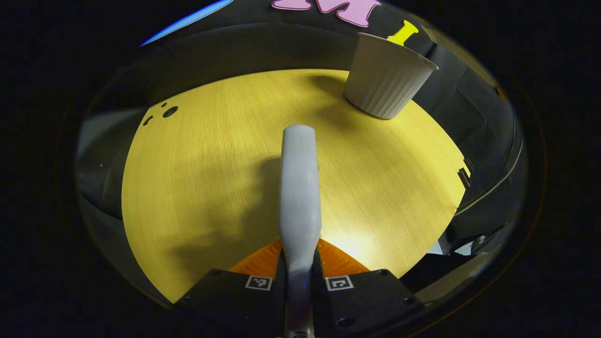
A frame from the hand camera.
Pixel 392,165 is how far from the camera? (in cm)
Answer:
Approximately 24.7 centimeters.
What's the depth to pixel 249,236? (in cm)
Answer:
Around 16.4 centimeters.
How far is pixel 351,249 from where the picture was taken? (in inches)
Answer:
It's roughly 6.6 inches from the lens.
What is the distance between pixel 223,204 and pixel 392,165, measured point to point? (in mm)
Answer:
293 millimeters
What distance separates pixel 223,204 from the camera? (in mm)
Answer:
About 175 millimeters.
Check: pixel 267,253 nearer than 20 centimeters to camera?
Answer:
Yes.
